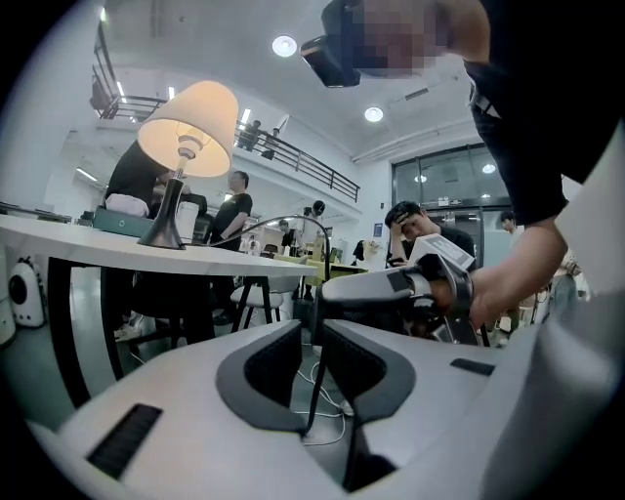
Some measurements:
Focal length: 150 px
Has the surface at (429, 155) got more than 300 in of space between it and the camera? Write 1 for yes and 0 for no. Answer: 0
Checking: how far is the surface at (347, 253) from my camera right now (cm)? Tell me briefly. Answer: The depth of the surface at (347, 253) is 518.0 cm.
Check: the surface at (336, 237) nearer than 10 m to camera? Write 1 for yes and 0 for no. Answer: 1
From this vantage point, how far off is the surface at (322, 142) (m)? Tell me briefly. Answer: The surface at (322, 142) sits 4.127 m from the camera.
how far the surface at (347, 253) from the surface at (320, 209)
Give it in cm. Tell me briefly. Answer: The Euclidean distance from the surface at (347, 253) to the surface at (320, 209) measures 311.4 cm.
